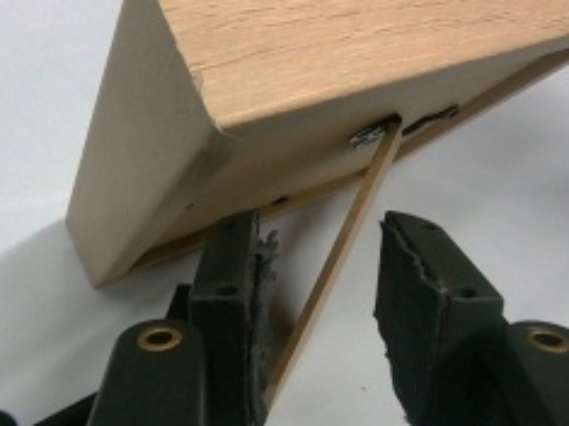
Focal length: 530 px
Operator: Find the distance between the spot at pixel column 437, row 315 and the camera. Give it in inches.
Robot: Its depth is about 2.9 in.
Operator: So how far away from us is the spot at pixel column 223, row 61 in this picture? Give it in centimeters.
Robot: Looks like 6.5 cm.
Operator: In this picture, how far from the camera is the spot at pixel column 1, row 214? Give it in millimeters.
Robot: Roughly 175 mm from the viewpoint.
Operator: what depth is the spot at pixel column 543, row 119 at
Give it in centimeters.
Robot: Estimated at 29.0 cm.
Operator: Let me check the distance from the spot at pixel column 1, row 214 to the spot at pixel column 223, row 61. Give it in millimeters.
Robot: They're about 142 mm apart.
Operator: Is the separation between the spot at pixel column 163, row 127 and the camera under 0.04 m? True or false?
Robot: False.
